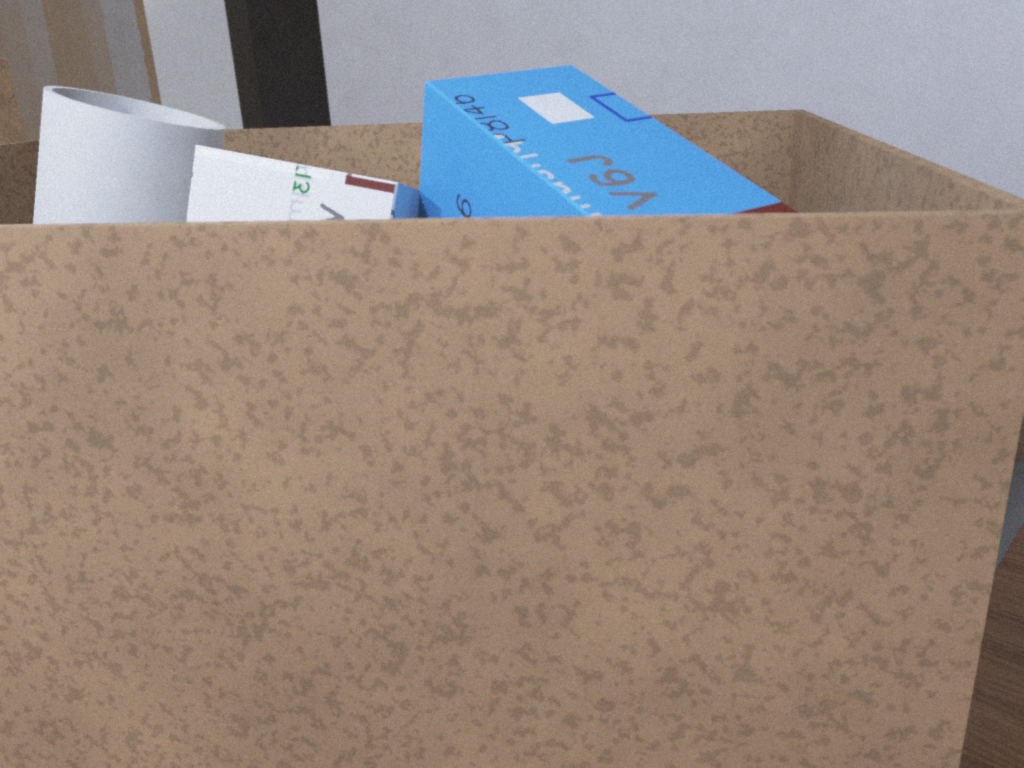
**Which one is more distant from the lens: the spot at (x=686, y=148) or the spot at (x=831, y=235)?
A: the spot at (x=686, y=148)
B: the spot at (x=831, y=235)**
A

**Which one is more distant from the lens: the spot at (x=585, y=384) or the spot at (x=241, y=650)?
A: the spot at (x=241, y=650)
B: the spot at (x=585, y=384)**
A

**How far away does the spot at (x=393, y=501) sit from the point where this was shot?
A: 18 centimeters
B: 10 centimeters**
A

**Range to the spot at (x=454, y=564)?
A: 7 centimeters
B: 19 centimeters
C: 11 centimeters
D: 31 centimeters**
B

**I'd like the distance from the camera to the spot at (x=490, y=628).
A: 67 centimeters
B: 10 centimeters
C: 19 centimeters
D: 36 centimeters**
C

